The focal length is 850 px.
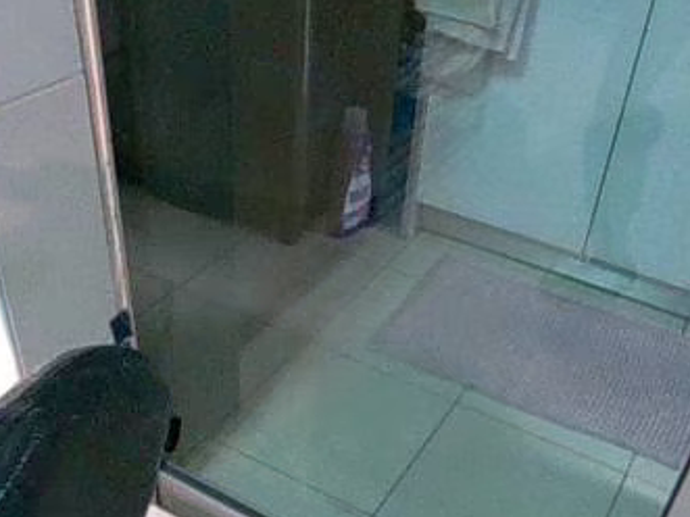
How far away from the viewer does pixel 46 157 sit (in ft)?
2.472

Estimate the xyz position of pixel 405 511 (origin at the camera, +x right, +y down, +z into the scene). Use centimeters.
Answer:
(6.8, 28.5, 93.1)

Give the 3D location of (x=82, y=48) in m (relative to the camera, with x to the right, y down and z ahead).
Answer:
(-0.225, -0.179, 0.749)

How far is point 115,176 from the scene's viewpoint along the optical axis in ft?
2.781

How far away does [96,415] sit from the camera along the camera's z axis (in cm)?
8.0

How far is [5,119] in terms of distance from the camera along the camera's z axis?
70.0cm

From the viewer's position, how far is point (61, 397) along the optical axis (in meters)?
0.079

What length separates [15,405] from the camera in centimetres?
7.7

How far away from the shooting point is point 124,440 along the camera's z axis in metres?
0.086

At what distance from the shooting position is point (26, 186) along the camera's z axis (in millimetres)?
745

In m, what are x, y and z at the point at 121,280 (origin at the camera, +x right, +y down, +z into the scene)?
(-0.237, 0.024, 0.909)

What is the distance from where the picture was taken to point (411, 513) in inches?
36.57
